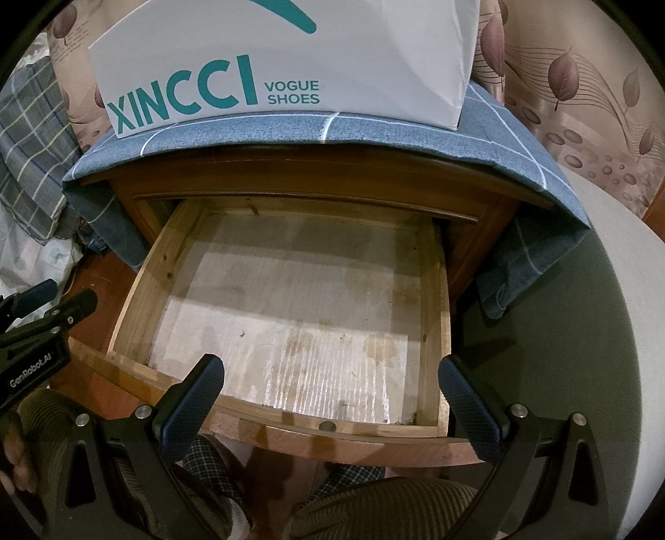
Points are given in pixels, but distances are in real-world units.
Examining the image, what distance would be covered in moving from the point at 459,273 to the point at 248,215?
0.317 meters

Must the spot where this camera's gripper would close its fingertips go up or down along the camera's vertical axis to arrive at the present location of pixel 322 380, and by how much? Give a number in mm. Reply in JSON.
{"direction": "down", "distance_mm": 70}

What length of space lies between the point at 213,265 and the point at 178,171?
0.169m

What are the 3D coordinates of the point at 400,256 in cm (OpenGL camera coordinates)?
(9.5, 3.5, -34.2)

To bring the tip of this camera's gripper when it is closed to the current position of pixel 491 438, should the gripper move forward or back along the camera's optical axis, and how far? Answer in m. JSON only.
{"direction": "back", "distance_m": 0.075}

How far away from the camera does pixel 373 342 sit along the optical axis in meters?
0.283

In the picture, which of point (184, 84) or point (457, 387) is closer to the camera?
point (457, 387)

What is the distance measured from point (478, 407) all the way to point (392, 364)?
0.691 ft

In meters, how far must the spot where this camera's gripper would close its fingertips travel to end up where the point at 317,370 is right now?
0.152

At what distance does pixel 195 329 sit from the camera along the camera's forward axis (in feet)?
0.951

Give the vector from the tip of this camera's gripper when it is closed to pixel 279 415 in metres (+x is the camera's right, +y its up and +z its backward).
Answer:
(-0.043, -0.073, -0.056)

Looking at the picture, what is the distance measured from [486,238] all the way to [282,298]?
239 millimetres

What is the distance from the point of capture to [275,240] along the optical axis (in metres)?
0.358

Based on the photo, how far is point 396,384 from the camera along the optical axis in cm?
25.7

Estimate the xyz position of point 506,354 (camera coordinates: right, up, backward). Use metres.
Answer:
(0.224, -0.094, -0.262)

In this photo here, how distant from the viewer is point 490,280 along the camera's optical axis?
0.233 m

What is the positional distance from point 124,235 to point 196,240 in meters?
0.120

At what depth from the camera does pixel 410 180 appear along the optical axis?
0.174 metres

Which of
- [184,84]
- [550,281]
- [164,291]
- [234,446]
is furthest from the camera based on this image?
[234,446]

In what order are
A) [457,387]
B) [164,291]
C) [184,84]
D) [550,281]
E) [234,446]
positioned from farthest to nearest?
1. [234,446]
2. [164,291]
3. [550,281]
4. [184,84]
5. [457,387]

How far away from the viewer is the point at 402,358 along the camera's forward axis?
272 mm

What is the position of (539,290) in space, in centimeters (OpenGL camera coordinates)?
(23.8, -1.1, -22.1)

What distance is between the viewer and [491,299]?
0.233 m

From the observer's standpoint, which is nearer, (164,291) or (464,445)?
(464,445)

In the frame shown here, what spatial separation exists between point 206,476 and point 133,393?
0.330 m

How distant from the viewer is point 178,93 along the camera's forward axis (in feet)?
0.388
